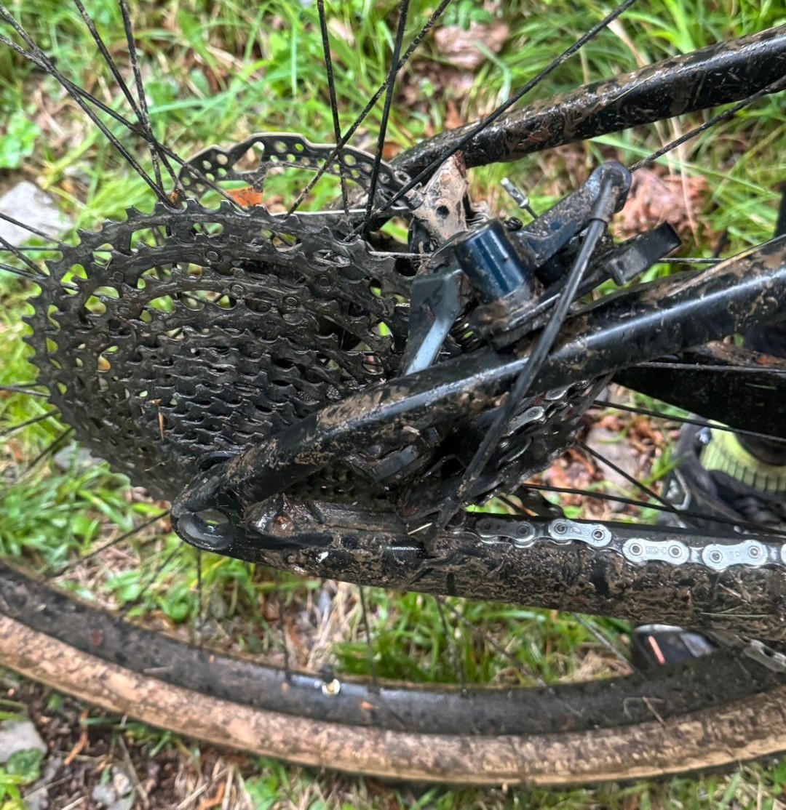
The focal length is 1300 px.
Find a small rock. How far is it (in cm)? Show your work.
Position in the image: (613, 455)
Edges: (594, 427), (632, 485)
Span in pixels = sqrt((632 - 594)^2 + (485 - 427)^2) = 69 px
True span: about 3.5 cm
Distance from the camera = focal length * true span / span in pixels = 1300 * 3.5 / 69 = 65.9 cm
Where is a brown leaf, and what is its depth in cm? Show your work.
Position in the image: (662, 201)
Edges: (618, 214), (707, 190)
Span in pixels = sqrt((707 - 618)^2 + (214 - 190)^2) = 92 px
True span: about 4.9 cm
Distance from the camera = focal length * true span / span in pixels = 1300 * 4.9 / 92 = 69.2 cm
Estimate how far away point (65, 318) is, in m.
0.448
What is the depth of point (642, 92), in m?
0.443
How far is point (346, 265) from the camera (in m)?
0.417
